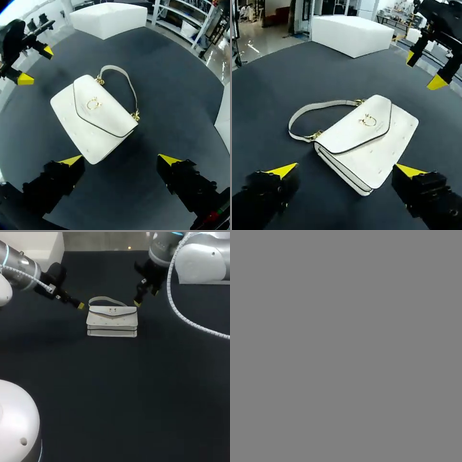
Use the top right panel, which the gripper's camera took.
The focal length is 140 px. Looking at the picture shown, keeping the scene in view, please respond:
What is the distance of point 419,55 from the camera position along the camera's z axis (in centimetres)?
26.8

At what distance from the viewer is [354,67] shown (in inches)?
20.69

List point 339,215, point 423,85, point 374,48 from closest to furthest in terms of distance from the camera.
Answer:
1. point 339,215
2. point 423,85
3. point 374,48

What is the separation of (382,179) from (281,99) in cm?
31.8

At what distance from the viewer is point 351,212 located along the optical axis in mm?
195

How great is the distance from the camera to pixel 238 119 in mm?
269

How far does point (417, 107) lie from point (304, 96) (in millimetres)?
375

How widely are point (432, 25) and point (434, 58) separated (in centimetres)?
123.1

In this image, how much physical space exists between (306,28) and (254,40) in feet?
5.162

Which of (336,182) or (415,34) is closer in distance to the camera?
(336,182)

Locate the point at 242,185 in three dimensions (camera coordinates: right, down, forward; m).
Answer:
(-0.203, 0.134, 0.177)

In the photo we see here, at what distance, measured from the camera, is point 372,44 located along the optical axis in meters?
0.607

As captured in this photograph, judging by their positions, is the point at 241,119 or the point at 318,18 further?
the point at 318,18

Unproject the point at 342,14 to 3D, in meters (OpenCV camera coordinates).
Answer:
(-0.118, -3.129, 3.349)

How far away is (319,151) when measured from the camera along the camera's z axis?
25.0 centimetres

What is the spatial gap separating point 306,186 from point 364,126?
0.518 feet

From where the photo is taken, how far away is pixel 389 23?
4.447m

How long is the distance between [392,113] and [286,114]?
0.833 feet

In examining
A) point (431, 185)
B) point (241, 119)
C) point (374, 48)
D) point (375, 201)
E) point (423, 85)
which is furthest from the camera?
point (374, 48)

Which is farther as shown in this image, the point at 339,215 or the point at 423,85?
the point at 423,85

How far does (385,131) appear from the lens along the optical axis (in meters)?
0.253

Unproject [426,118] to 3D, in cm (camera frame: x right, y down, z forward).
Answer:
(27.0, 1.0, 40.3)

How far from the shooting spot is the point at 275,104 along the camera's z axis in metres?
0.328
